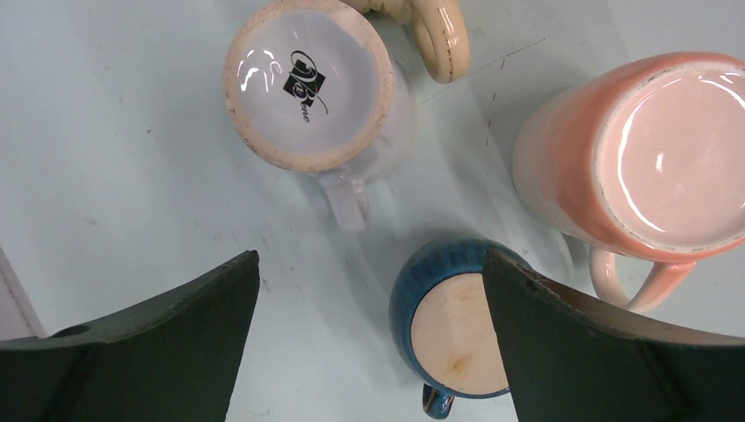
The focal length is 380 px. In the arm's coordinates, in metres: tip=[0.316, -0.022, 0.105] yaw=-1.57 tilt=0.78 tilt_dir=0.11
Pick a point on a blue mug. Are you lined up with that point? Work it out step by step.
Blue mug: at (441, 318)
Where the gripper would land if lowered straight down: (389, 227)
Error right in the image ≈ 0.030 m
Error up in the image ≈ -0.036 m
Image right, in the arm's axes = (cos(yaw), sin(yaw)) = (cos(-1.57), sin(-1.57)) = (0.001, -1.000)
Image up, in the arm's axes = (-sin(yaw), cos(yaw)) = (1.000, 0.001)
Move = error right · image right + error up · image up = 0.030 · (0.001, -1.000) + (-0.036) · (1.000, 0.001) = (-0.036, -0.030) m
New position = tip + move = (0.316, -0.022) + (-0.036, -0.030) = (0.280, -0.052) m
Distance to move = √((-0.036)² + (-0.030)²) = 0.047 m
Lined up (within 0.02 m)? 0.047 ≥ 0.02, so no
